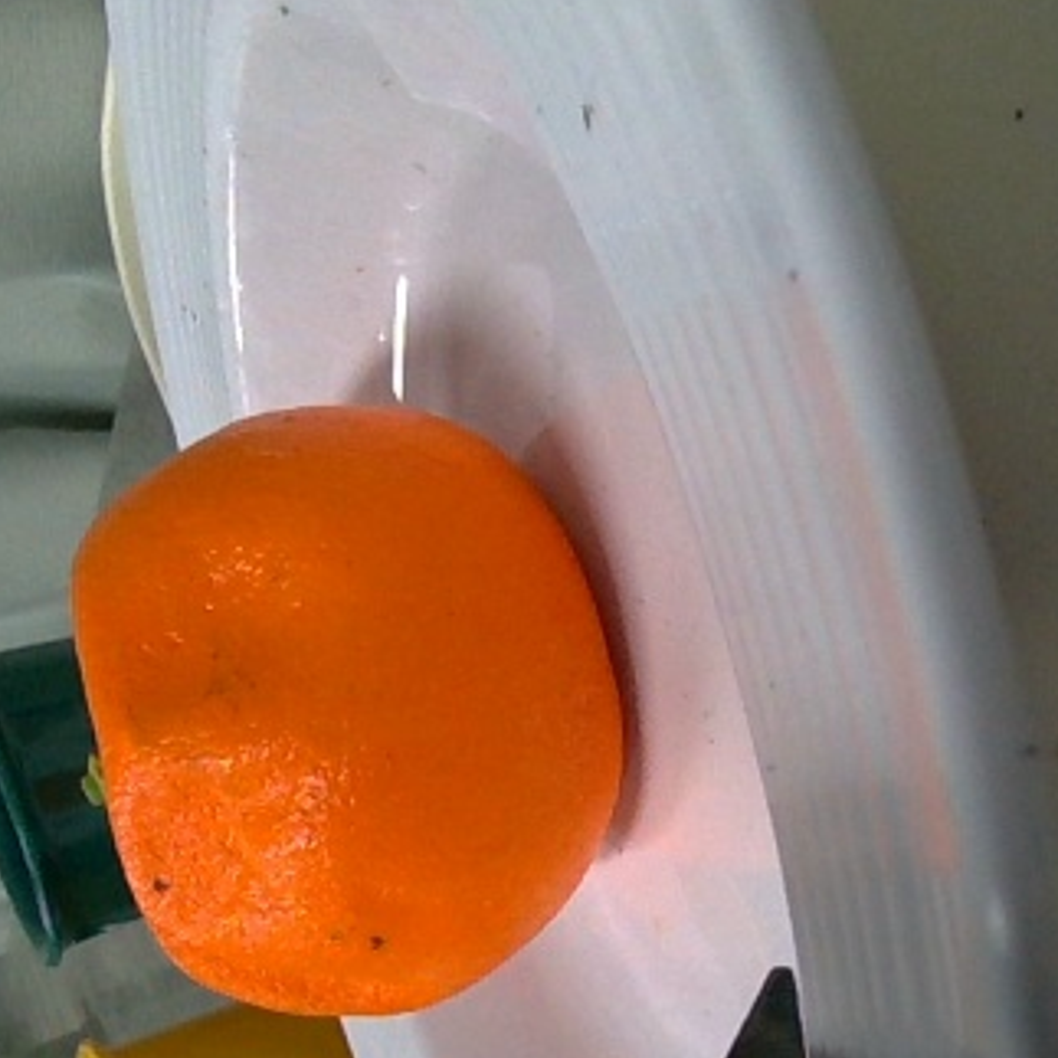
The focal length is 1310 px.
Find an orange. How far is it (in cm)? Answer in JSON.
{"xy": [345, 669], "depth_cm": 12.8}
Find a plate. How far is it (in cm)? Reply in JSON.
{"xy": [512, 171], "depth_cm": 13.9}
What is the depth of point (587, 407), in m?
0.144
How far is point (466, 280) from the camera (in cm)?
15.6
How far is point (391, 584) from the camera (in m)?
0.131
